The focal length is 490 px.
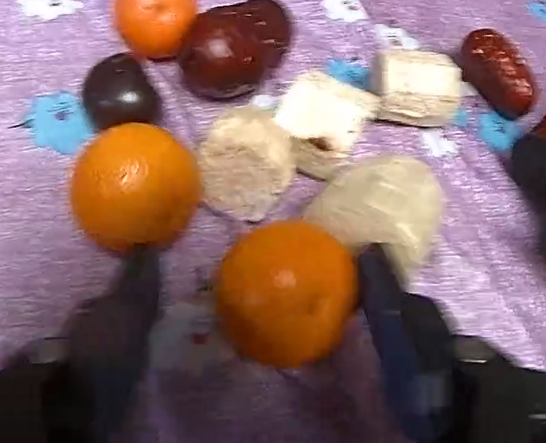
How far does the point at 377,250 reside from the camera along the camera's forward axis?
4.67 inches

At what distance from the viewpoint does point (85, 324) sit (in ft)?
0.302

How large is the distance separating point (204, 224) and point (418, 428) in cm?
9.1

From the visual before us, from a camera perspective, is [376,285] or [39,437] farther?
[376,285]

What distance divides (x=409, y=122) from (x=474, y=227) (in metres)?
0.048

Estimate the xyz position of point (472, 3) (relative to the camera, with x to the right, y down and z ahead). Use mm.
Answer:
(119, -123, 250)

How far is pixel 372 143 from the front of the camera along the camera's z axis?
0.577 ft

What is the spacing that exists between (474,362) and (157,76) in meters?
0.143

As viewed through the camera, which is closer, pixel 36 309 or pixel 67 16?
pixel 36 309

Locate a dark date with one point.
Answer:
(232, 58)

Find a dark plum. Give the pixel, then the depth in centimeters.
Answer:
(118,92), 14.3 centimeters

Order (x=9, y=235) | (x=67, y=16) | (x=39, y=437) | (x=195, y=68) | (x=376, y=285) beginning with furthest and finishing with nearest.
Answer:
(x=67, y=16) > (x=195, y=68) > (x=9, y=235) > (x=376, y=285) > (x=39, y=437)

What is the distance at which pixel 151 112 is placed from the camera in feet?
0.491

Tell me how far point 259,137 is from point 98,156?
4.5 cm

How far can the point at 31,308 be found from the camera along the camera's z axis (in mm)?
123

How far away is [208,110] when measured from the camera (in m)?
0.167

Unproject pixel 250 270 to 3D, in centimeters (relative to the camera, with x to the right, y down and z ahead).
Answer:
(-0.5, 1.1, 11.1)

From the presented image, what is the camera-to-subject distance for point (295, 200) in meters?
0.155

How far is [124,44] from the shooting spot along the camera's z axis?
17.7cm

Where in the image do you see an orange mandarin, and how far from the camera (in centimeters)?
(284,293), 10.8 centimeters
